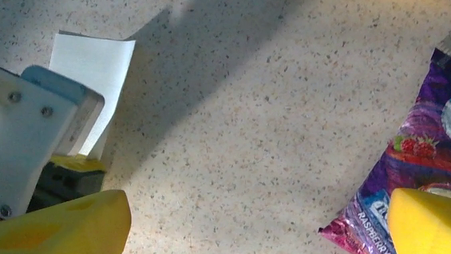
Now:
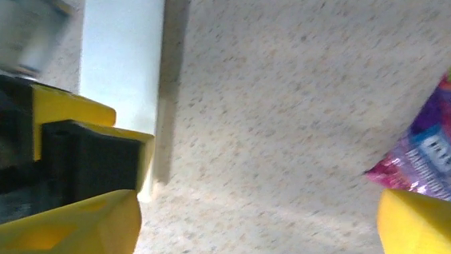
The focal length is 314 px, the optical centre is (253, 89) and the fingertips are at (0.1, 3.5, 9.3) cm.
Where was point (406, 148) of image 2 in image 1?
[357, 210]
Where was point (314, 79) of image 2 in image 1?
[275, 137]
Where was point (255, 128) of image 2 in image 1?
[217, 182]
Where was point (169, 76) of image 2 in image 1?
[132, 125]
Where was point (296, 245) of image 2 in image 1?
out of view
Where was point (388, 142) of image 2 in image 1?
[342, 200]
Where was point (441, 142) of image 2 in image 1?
[386, 207]
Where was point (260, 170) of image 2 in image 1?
[220, 224]
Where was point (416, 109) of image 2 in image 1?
[366, 170]
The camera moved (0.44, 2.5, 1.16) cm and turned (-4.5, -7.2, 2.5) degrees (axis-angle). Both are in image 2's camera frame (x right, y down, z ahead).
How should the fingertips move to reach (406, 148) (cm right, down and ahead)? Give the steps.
In image 1: (357, 210)
Lens distortion: small
Corrected for the turn = (357, 210) rotated by (4.5, 7.2, -2.5) degrees = (404, 182)
Parallax in y = 182 - 148 = 34 px
Pixels from centre = 182 - 89 = 93 px
Depth = (focal length * move down - pixels from centre * move ahead) / parallax = (314 * 2.5 - 93 * 1.16) / 34 = (785 - 107.88) / 34 = 677.12 / 34 = 19.9 cm
Right of the camera = (x - centre x) * depth / focal length = (406 - 253) * 19.9 / 314 = 9.7 cm
Down from the camera = (y - centre y) * depth / focal length = (148 - 89) * 19.9 / 314 = 3.7 cm
From the fingertips = (right, down, depth) - fingertips = (9.7, 3.7, 19.9) - (0.1, 3.5, 9.3) = (9.6, 0.2, 10.6) cm
Between the fingers? no
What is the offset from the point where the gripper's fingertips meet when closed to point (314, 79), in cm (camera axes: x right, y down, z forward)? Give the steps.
In image 1: (275, 137)
Lens distortion: small
Corrected for the turn = (275, 137) rotated by (4.5, 7.2, -2.5) degrees = (316, 111)
Parallax in y = 111 - 79 = 32 px
Pixels from centre = 111 - 89 = 22 px
Depth = (focal length * move down - pixels from centre * move ahead) / parallax = (314 * 2.5 - 22 * 1.16) / 32 = (785 - 25.52) / 32 = 759.48 / 32 = 23.7 cm
Right of the camera = (x - centre x) * depth / focal length = (314 - 253) * 23.7 / 314 = 4.6 cm
Down from the camera = (y - centre y) * depth / focal length = (79 - 89) * 23.7 / 314 = -0.8 cm
From the fingertips = (right, down, depth) - fingertips = (4.6, -0.8, 23.7) - (0.1, 3.5, 9.3) = (4.5, -4.3, 14.4) cm
Between the fingers? no
